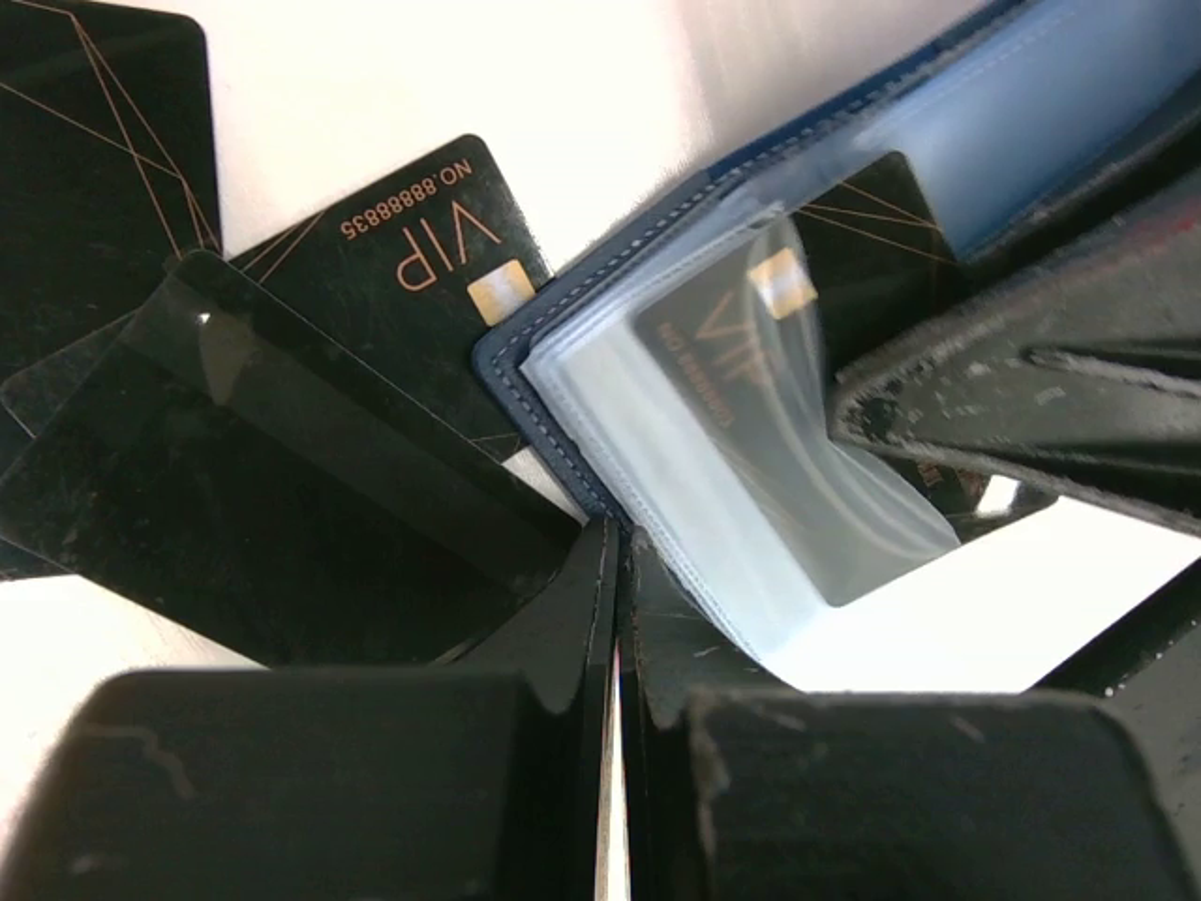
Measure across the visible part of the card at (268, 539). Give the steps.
Actual span ~ 5.3 cm
Endpoints: (200, 632), (385, 381)
Span in pixels = sqrt((385 - 200)**2 + (632 - 381)**2) = 312 px
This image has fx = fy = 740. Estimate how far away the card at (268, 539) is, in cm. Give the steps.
Distance = focal length * actual span / span in pixels = 740 * 5.3 / 312 = 12.6 cm
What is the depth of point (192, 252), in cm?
11.3
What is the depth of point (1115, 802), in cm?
3.0
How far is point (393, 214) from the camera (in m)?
0.123
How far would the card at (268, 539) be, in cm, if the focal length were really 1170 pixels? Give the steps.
Distance = focal length * actual span / span in pixels = 1170 * 5.3 / 312 = 19.9 cm
